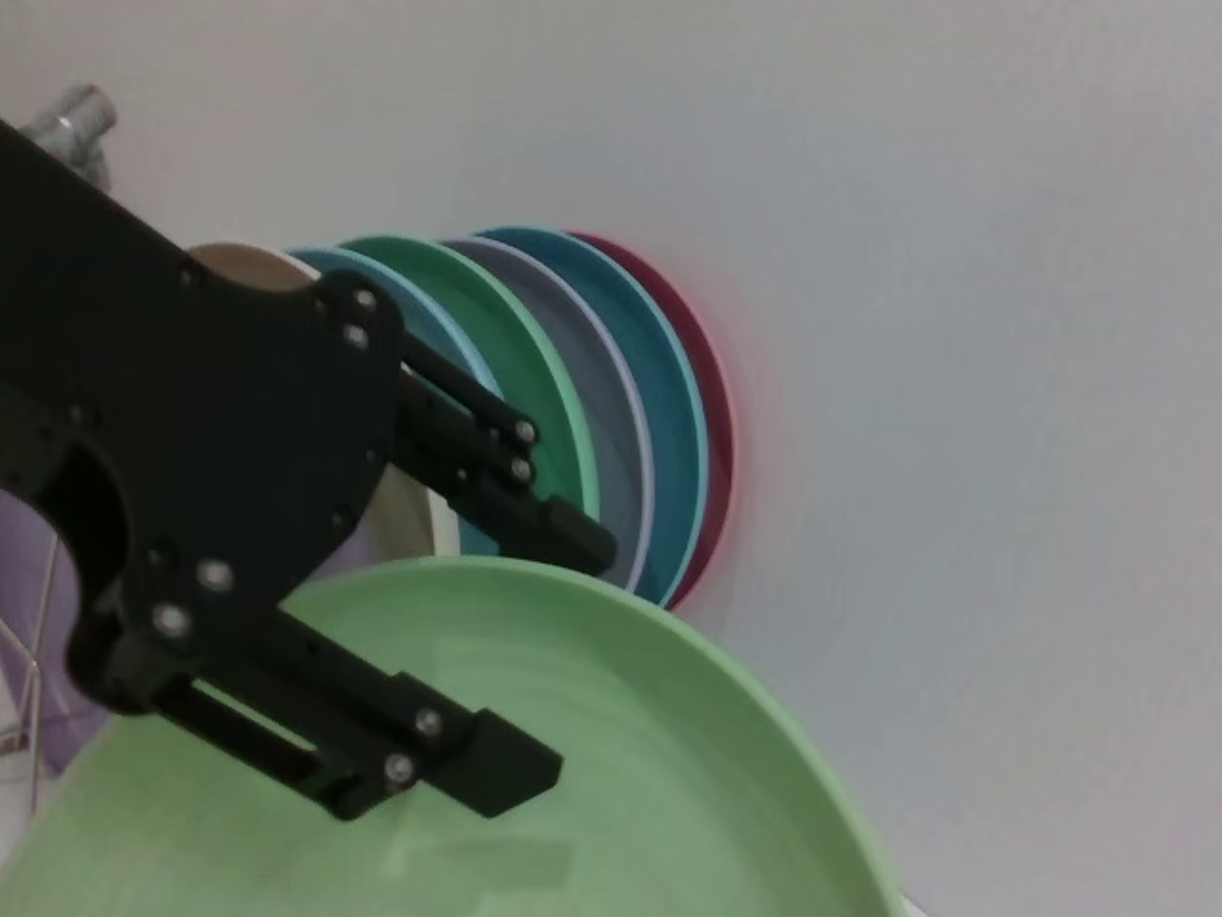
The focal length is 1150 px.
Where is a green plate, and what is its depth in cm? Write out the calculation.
Position in the image: (527, 367)
Edges: (402, 237), (596, 481)
Apparent size = sqrt((596 - 402)**2 + (481 - 237)**2) = 312 px
True size ~ 11.6 cm
Distance from the camera = focal length * true size / apparent size = 1150 * 11.6 / 312 = 42.8 cm
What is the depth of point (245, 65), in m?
0.656
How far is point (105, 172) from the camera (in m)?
0.755
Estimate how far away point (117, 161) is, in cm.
74.5
